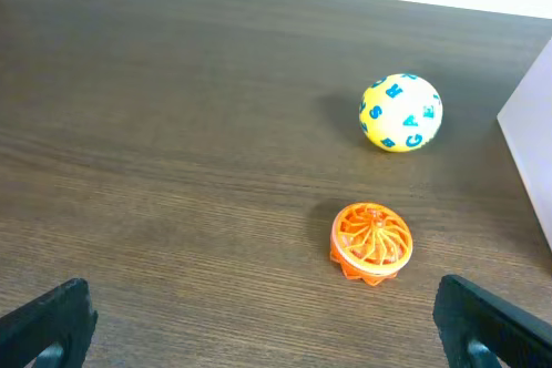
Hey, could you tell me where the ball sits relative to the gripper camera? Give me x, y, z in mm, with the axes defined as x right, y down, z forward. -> (103, -50, 276)
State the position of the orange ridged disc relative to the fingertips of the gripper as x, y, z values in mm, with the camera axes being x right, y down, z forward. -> (67, 11, 134)
